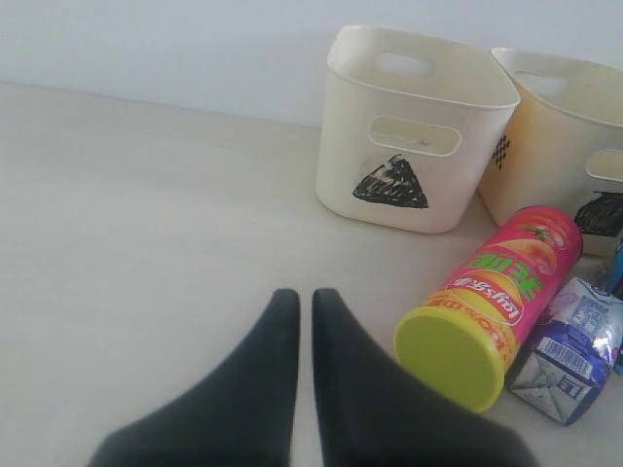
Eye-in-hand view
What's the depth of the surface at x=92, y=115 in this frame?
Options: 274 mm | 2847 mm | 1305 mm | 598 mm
598 mm
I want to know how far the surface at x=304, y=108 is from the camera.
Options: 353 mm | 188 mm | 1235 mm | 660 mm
660 mm
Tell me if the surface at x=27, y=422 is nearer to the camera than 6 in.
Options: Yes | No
No
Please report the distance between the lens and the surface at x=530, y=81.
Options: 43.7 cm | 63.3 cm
63.3 cm
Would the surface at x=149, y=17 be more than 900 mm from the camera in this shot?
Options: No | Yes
No
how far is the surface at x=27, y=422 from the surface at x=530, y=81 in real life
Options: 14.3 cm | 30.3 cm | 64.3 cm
64.3 cm
